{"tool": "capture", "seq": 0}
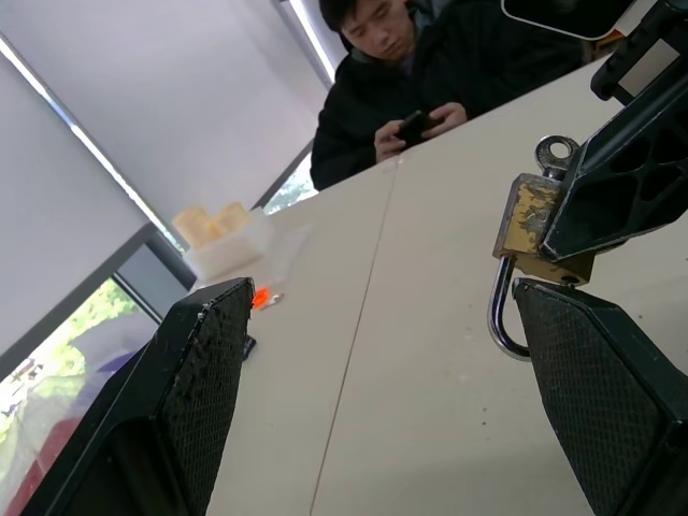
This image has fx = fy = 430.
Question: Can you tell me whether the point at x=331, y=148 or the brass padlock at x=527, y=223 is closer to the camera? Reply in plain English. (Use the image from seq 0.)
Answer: Looking at the point at x=331, y=148 and the brass padlock at x=527, y=223, the camera sits closer to the brass padlock at x=527, y=223.

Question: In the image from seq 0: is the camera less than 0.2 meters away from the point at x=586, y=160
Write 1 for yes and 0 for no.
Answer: 1

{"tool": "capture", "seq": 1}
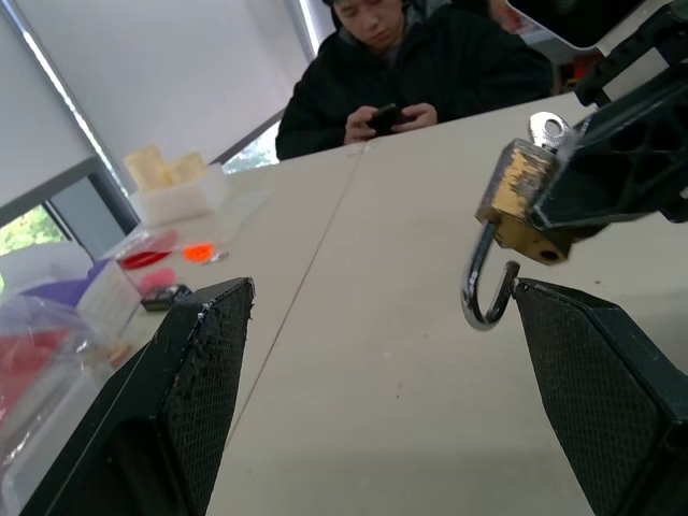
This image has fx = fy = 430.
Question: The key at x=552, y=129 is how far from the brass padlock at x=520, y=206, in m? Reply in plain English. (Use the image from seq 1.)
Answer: Measured in 3D, the distance from the brass padlock at x=520, y=206 to the key at x=552, y=129 is 0.028 meters.

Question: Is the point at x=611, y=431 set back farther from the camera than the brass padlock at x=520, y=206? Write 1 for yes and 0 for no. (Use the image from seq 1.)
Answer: 0

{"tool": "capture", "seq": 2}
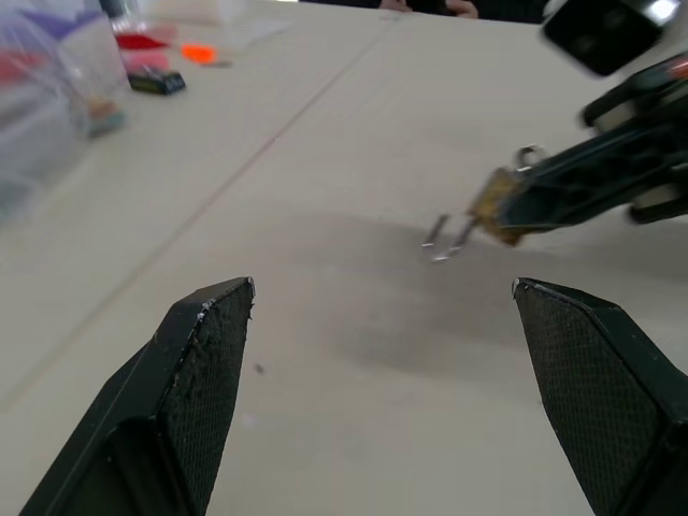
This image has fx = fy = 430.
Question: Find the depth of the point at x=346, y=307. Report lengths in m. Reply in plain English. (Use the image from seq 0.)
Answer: From the lens, the point at x=346, y=307 is about 0.406 meters away.

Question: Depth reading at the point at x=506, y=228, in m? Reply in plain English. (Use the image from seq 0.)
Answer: The point at x=506, y=228 has a depth from the camera of 0.108 meters.

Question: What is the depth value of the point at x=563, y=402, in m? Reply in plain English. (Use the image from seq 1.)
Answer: Along the camera's viewing axis, the point at x=563, y=402 is 0.080 meters out.

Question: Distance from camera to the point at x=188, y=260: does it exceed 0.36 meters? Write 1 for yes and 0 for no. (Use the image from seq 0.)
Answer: 1

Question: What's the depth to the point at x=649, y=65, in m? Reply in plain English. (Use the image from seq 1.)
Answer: The camera's distance to the point at x=649, y=65 comes out to 0.123 meters.

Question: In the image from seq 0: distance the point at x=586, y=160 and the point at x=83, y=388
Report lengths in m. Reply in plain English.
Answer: The point at x=83, y=388 lies at a distance from the point at x=586, y=160 of about 0.423 meters.

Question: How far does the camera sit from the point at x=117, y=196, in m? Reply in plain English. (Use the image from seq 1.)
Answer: Looking through the camera, the point at x=117, y=196 is about 0.907 meters away.

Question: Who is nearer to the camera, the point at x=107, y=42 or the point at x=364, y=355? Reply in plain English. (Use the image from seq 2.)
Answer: Of the point at x=364, y=355 and the point at x=107, y=42, the one nearer the lens is the point at x=364, y=355.

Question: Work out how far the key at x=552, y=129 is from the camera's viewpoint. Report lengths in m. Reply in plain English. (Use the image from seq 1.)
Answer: The key at x=552, y=129 is at a depth of 0.112 meters.

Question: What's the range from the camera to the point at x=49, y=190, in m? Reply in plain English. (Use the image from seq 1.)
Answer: The point at x=49, y=190 appears at a camera distance of 0.771 meters.

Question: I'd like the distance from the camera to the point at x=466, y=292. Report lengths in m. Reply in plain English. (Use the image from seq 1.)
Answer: The image puts the point at x=466, y=292 at a depth of 0.097 meters.

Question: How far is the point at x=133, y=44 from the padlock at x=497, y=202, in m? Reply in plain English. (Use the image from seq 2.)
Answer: The distance from the point at x=133, y=44 to the padlock at x=497, y=202 is 0.490 meters.

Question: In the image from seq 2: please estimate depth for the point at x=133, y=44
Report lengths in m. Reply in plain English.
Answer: Relative to the camera, the point at x=133, y=44 sits at a depth of 0.481 meters.

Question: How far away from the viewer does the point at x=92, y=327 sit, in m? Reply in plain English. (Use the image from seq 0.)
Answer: Looking through the camera, the point at x=92, y=327 is about 0.441 meters away.

